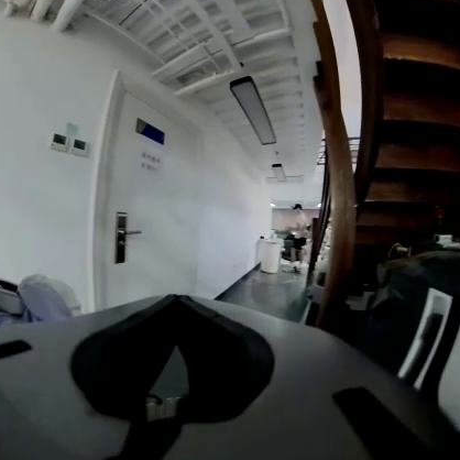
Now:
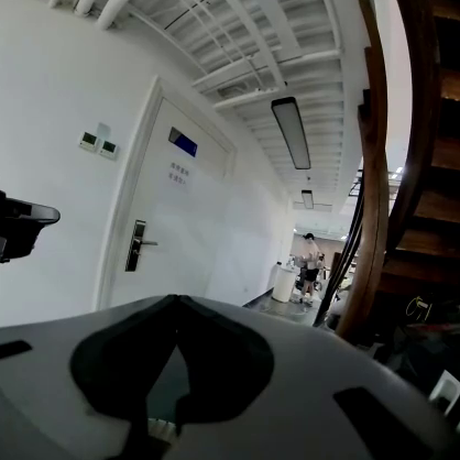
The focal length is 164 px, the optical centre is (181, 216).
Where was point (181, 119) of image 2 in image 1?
[145, 109]
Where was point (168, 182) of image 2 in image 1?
[142, 171]
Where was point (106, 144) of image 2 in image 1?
[76, 143]
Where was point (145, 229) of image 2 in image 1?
[127, 220]
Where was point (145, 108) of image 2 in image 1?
[109, 103]
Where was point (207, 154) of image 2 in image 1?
[175, 140]
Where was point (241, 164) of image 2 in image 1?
[210, 146]
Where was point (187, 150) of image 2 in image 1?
[155, 138]
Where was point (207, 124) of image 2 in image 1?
[171, 112]
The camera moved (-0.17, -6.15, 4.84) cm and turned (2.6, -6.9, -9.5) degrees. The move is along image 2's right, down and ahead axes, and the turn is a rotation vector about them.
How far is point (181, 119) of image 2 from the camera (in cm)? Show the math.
In image 1: (145, 109)
Lens distortion: too large to triangulate
Estimated depth ≈ 112.9 cm
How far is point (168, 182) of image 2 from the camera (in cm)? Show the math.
In image 1: (142, 171)
Lens distortion: small
Without the rotation = (142, 171) rotated by (-2.6, 6.9, 9.5) degrees = (170, 176)
Parallax in y = 176 - 182 = -6 px, too small to triangulate
Estimated depth ≈ 112.6 cm
